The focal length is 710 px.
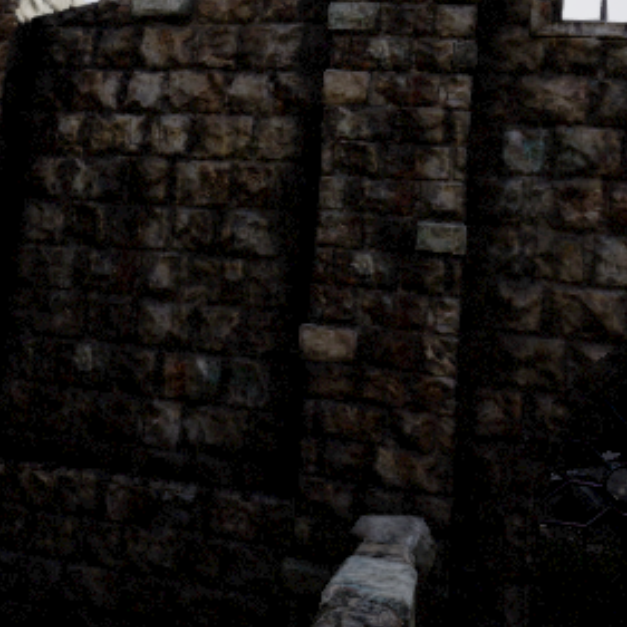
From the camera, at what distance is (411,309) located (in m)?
6.21

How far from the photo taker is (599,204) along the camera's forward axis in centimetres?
632

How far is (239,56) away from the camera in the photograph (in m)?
7.00

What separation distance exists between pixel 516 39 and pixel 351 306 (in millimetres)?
2944

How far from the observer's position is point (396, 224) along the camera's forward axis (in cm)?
627

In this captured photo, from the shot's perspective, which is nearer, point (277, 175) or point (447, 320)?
point (447, 320)

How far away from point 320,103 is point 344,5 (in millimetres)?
925

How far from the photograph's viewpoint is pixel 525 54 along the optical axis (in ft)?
21.4

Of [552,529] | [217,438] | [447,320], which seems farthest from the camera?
[552,529]

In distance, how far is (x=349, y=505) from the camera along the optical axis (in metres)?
6.21

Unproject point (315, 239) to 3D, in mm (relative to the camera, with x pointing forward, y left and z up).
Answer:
(6404, -13, 682)

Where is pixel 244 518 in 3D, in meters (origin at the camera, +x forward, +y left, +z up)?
(6.46, 0.62, -1.79)

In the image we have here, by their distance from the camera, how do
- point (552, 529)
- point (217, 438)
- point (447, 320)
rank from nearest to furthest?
point (447, 320)
point (217, 438)
point (552, 529)

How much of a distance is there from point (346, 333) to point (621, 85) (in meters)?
3.31

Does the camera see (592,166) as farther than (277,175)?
No

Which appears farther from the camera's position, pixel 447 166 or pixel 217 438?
pixel 217 438

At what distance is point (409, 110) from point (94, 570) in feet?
16.7

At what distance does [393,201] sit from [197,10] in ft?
9.86

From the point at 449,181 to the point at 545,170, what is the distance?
0.92 metres

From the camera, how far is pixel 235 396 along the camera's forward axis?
680 cm

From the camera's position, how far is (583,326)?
626cm

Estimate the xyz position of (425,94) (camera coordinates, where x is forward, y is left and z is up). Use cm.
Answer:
(630, -99, 197)

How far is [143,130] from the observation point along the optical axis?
23.4 feet
